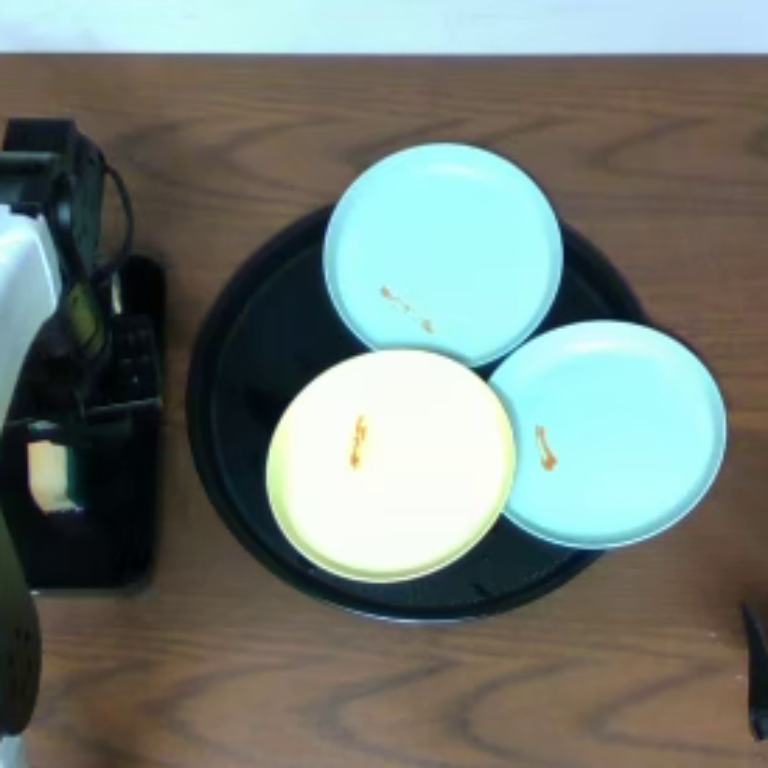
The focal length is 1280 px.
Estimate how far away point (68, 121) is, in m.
0.730
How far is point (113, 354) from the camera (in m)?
0.785
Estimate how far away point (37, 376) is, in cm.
76.8
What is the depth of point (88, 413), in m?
0.797
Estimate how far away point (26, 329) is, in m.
0.618
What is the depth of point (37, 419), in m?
0.794
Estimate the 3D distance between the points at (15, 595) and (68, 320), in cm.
23.1
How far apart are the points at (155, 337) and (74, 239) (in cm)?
16.0
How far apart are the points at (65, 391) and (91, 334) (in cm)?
4.9
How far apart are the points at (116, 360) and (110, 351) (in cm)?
1.3
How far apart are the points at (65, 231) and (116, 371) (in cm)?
15.3
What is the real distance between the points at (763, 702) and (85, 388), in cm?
43.7
